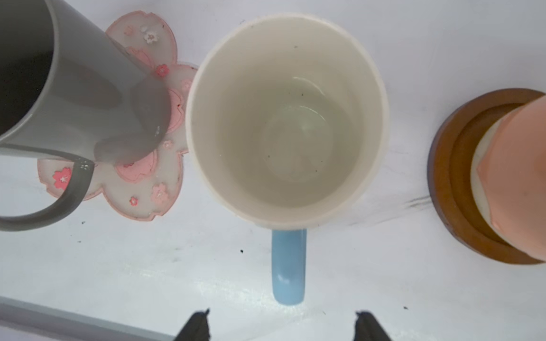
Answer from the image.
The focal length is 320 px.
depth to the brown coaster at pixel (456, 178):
0.211 meters
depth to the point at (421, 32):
0.227 meters
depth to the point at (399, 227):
0.223 meters
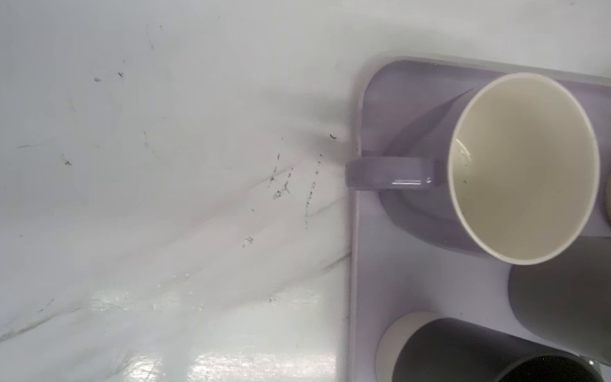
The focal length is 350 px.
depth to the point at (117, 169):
0.209 meters
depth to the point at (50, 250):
0.198 meters
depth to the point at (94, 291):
0.203 meters
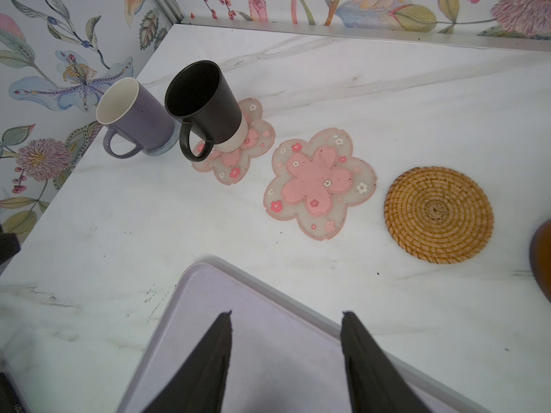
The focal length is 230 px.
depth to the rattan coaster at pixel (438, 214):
0.252 meters
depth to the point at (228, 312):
0.303 meters
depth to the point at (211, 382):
0.075 meters
